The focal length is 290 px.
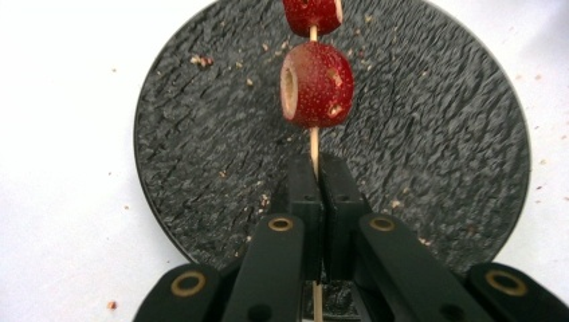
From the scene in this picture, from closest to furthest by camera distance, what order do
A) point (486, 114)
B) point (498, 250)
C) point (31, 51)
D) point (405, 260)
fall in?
point (405, 260), point (498, 250), point (486, 114), point (31, 51)

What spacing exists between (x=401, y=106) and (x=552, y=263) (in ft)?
0.37

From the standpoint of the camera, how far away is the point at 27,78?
0.623ft

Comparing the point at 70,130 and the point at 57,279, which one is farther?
the point at 70,130

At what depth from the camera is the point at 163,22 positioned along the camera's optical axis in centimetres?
21.1

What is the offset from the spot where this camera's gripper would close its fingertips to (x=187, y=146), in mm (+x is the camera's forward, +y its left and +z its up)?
(40, 61, 15)

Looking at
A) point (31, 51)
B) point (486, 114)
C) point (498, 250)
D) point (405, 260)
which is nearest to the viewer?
point (405, 260)

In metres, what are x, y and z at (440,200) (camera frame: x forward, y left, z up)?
(0.147, -0.079, -0.020)

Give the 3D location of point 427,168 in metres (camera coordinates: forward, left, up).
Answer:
(0.156, -0.077, -0.004)

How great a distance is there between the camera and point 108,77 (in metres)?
0.19

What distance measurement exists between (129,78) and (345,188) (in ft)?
0.57

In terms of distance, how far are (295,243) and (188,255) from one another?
7.8cm

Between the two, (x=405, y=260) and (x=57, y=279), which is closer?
(x=405, y=260)

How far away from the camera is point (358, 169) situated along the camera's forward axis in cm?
15.8

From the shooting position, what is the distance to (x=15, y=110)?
0.591 feet

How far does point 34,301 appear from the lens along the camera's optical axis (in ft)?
0.46

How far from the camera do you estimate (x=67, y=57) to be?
198mm

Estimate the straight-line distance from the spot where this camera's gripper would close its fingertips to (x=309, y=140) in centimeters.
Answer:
5.6

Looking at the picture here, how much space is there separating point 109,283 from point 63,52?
160mm

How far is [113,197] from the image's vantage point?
6.28 inches

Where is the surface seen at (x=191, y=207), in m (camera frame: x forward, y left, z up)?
(0.139, 0.045, -0.022)

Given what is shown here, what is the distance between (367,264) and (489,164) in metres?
0.12

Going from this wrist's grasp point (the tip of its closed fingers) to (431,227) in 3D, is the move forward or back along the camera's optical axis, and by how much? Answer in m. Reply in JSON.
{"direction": "forward", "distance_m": 0.027}

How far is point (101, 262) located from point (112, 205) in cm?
2.9

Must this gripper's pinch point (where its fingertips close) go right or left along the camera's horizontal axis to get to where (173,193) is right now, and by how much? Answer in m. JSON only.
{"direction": "left", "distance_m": 0.063}

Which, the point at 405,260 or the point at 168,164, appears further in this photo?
the point at 168,164

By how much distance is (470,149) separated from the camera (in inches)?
6.17
